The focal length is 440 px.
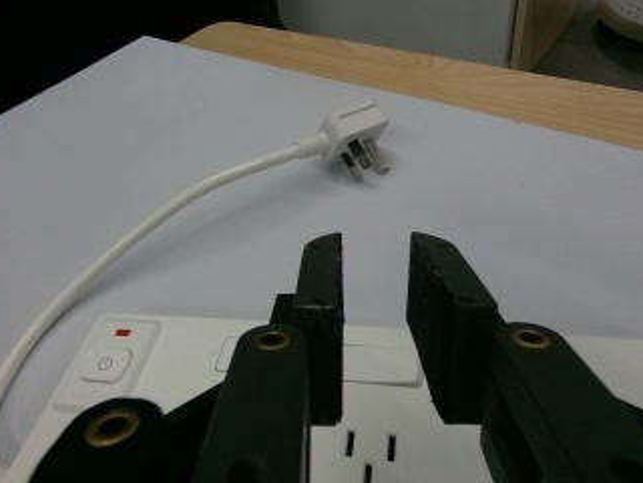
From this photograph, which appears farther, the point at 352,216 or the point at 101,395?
the point at 352,216

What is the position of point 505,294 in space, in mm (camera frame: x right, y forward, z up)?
(79, 185, -23)

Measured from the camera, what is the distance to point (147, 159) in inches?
12.22

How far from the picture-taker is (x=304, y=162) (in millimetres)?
275

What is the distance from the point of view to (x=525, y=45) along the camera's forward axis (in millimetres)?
1230

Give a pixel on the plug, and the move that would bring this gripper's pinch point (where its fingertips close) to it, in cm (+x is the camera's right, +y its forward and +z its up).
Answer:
[356,141], offset (0.6, 12.8, 6.1)

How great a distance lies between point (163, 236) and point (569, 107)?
0.281 metres

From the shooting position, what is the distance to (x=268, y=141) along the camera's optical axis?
0.974 ft

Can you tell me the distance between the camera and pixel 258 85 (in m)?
0.355

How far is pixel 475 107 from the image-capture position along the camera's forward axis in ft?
1.033

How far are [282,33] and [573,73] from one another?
3.978 feet

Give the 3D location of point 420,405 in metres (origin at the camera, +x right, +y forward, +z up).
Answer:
(0.032, 0.137, -0.052)

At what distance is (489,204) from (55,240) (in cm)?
25.2

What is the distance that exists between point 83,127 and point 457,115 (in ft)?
0.961

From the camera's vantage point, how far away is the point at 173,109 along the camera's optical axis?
1.162ft

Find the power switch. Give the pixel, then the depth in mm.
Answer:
(107, 363), 168 mm

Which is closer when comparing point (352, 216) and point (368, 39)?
point (352, 216)

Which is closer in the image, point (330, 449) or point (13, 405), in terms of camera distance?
point (330, 449)

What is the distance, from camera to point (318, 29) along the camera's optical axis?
153.4cm
